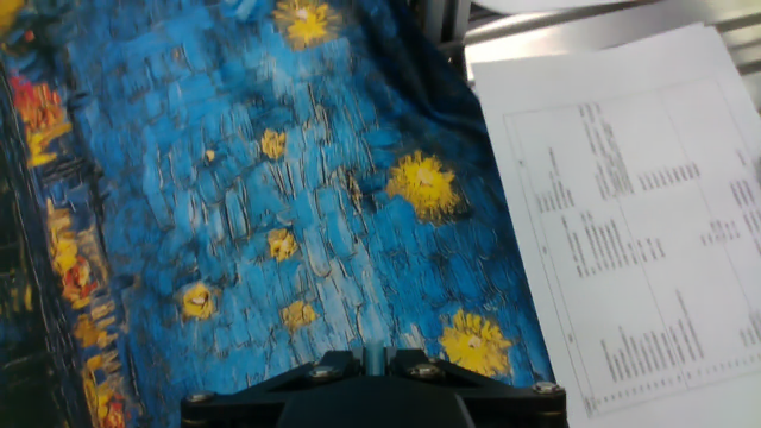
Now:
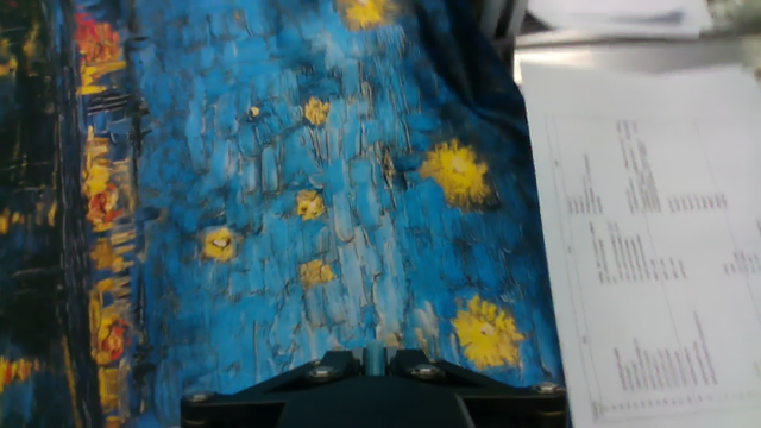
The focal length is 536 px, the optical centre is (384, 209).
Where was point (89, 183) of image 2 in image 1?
[59, 259]
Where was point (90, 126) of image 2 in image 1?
[49, 199]
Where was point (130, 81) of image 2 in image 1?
[79, 143]
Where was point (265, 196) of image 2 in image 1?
[236, 243]
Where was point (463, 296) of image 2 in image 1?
[447, 312]
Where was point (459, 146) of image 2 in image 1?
[423, 157]
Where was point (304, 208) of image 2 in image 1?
[277, 249]
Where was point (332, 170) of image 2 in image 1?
[298, 204]
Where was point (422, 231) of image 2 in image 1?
[398, 252]
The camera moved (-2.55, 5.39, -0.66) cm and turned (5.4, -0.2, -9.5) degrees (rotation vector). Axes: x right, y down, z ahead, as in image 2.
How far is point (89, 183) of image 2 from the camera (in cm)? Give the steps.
In image 1: (59, 259)
Lens distortion: small
Corrected for the turn = (59, 259) rotated by (-5.4, 0.2, 9.5) degrees = (51, 255)
Parallax in y = 255 - 183 = 72 px
Pixels from centre = 255 - 209 = 46 px
Depth = (focal length × move down - pixels from centre × move ahead) / parallax = (536 × 5.39 - 46 × (-0.66)) / 72 = (2889.04 - (-30.36)) / 72 = 2919.4 / 72 = 40.5 cm
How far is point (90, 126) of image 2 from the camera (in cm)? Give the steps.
In image 1: (49, 199)
Lens distortion: small
Corrected for the turn = (49, 199) rotated by (-5.4, 0.2, 9.5) degrees = (54, 194)
Parallax in y = 194 - 126 = 68 px
Pixels from centre = 194 - 209 = -15 px
Depth = (focal length × move down - pixels from centre × move ahead) / parallax = (536 × 5.39 - (-15) × (-0.66)) / 68 = (2889.04 - 9.9) / 68 = 2879.14 / 68 = 42.3 cm
